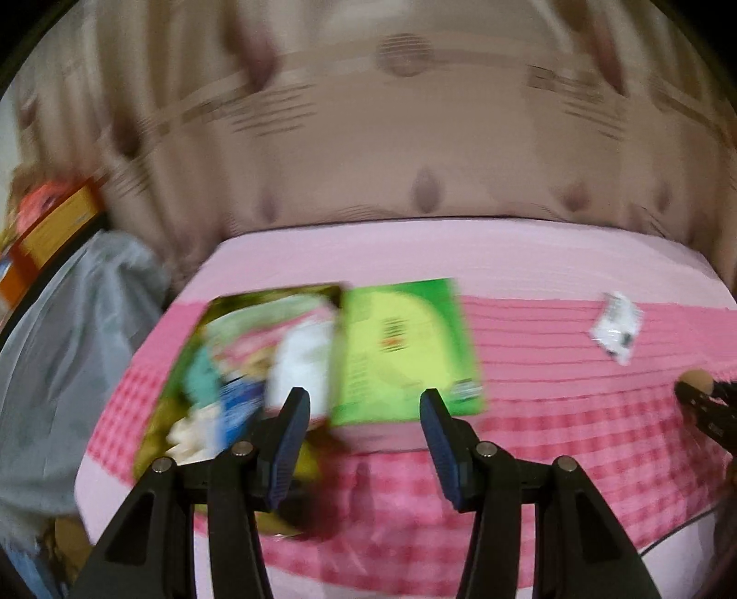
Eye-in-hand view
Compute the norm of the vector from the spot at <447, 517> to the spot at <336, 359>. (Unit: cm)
Best guess: 14.1 centimetres.
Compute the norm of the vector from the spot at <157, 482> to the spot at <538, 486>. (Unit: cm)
Best guess: 10.9 centimetres.
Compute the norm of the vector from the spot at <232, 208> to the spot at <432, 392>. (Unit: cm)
Best guess: 57.1 centimetres.
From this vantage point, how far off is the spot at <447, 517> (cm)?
Roughly 15.5 centimetres.
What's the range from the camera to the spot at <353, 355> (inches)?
The camera is 7.8 inches from the spot at <353, 355>.
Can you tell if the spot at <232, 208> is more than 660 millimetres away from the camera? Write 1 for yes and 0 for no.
0
